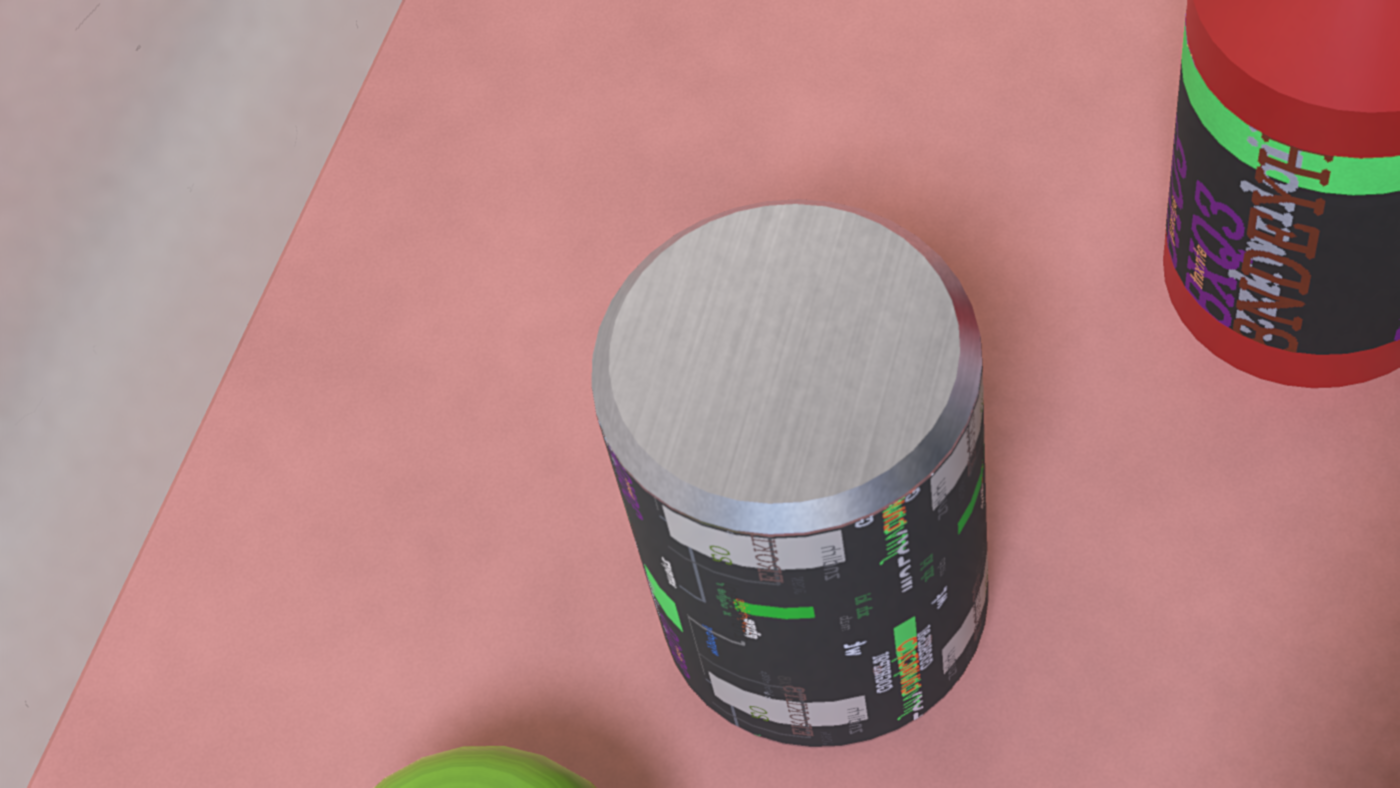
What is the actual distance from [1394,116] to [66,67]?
0.318 m

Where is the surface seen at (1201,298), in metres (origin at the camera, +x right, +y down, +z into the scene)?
(0.116, -0.022, 0.539)

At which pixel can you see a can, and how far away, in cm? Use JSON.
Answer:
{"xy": [802, 466], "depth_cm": 42.3}

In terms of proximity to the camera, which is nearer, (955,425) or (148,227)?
(955,425)

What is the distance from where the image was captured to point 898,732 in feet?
1.681

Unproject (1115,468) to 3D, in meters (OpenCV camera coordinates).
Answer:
(0.096, 0.017, 0.539)

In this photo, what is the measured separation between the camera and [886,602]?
454 millimetres

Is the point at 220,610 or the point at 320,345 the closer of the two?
the point at 220,610

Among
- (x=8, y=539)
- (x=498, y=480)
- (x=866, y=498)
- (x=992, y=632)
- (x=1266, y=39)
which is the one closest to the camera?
(x=866, y=498)

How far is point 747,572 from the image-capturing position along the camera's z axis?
43.7cm

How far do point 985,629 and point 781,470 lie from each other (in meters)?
0.117

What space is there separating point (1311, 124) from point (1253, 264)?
0.055 metres

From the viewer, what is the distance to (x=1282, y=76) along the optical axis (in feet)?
1.503

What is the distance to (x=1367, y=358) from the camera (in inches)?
21.01

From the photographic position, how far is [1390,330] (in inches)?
20.69

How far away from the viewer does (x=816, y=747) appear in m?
0.508

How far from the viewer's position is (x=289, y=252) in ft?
1.965

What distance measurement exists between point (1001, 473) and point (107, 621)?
0.700 feet
